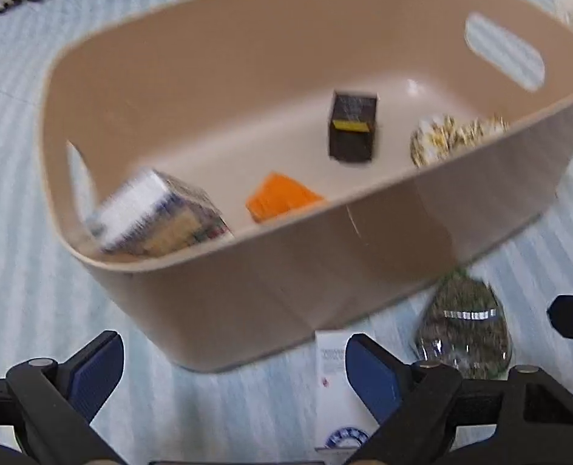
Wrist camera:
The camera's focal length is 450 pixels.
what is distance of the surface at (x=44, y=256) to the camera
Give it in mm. 276 mm
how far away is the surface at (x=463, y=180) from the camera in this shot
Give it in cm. 17.2 cm
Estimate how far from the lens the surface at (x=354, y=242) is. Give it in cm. 17.1 cm
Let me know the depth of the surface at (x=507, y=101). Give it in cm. 29.8 cm
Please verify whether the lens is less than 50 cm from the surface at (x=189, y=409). yes
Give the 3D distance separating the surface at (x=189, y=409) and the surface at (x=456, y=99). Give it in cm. 30.8 cm
